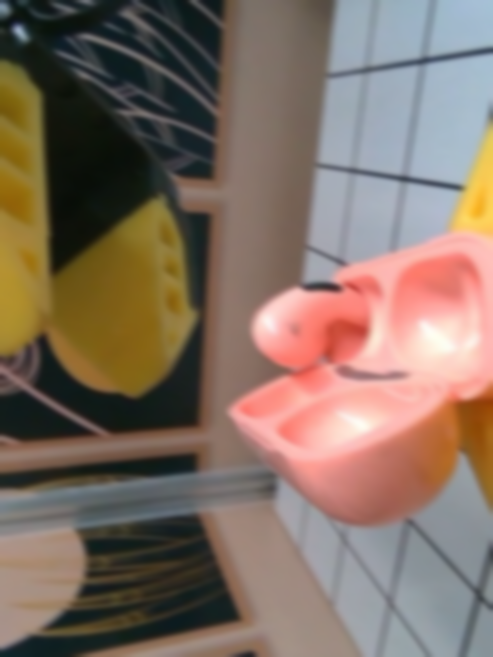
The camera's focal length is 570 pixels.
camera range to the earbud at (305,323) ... 10 centimetres
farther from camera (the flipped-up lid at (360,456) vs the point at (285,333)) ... the point at (285,333)
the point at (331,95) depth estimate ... 65 centimetres
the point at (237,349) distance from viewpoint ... 81 centimetres
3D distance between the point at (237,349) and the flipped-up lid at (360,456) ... 74 centimetres
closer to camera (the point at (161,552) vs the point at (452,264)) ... the point at (452,264)
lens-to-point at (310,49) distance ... 71 centimetres
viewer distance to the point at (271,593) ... 69 centimetres
